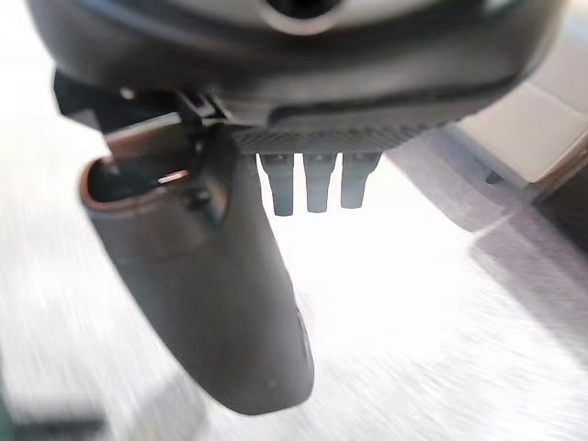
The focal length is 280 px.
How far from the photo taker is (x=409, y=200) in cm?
59.0

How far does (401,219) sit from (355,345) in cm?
27.4

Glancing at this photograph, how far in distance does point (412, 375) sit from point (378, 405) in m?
0.065

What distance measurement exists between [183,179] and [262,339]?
4.6cm

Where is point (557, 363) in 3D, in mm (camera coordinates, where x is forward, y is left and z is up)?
(399, -385, -196)

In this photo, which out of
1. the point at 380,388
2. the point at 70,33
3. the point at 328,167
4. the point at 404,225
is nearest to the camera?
the point at 70,33

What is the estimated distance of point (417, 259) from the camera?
0.510 meters

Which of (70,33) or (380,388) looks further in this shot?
(380,388)

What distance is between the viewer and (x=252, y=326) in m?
0.072

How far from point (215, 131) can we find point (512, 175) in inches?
24.24

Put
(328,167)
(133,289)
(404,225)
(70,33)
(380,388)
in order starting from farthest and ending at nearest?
(404,225) > (380,388) > (328,167) > (133,289) > (70,33)

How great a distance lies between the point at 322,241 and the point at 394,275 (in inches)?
5.73

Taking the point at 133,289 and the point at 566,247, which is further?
the point at 566,247

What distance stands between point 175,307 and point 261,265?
0.073 ft

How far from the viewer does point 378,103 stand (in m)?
0.051

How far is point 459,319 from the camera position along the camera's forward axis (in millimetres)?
444

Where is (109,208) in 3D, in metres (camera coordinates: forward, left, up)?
(0.052, 0.035, 0.004)

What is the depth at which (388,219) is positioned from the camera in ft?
1.872

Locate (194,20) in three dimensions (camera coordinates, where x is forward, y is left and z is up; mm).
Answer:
(41, 15, 31)

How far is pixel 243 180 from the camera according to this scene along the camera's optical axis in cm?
6.5

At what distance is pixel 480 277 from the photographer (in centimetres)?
48.3

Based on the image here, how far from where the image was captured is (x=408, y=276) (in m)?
0.491
